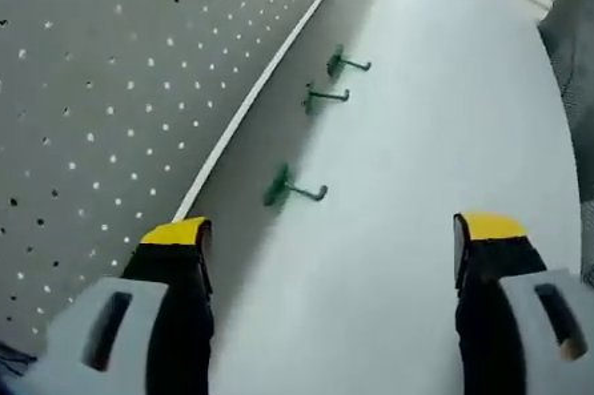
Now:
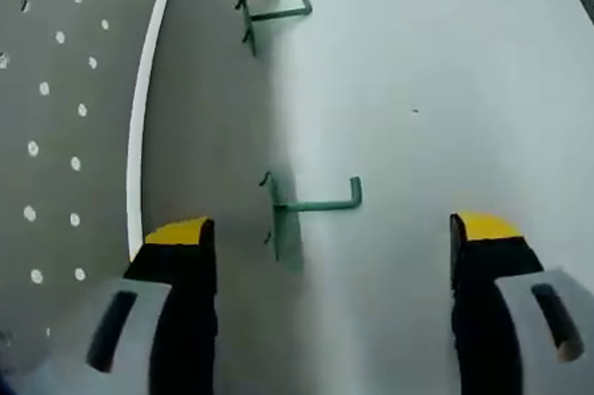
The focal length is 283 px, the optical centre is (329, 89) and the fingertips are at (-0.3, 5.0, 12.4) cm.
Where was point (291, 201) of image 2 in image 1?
[288, 183]
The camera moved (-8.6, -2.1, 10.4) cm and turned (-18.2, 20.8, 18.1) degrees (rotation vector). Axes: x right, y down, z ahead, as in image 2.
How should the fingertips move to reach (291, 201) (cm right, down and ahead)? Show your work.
Same point in image 1: (288, 183)
Lens distortion: small
With the camera's turn undone = (288, 183) rotated by (18.2, -20.8, -18.1) degrees = (200, 120)
Parallax in x = 200 - 291 = -91 px
Pixels from centre = 200 - 329 = -129 px
Depth = (focal length * move right - pixels from centre * move ahead) / parallax = (283 * (-8.6) - (-129) * 10.4) / (-91) = (-2433.8 - (-1341.6)) / (-91) = -1092.2 / (-91) = 12.0 cm
Right of the camera ~ -1.7 cm
Down from the camera ~ 5.1 cm
From the fingertips = (right, down, depth) - fingertips = (-1.7, 5.1, 12.0) - (-0.3, 5.0, 12.4) = (-1.4, 0.1, -0.4) cm
Between the fingers? yes
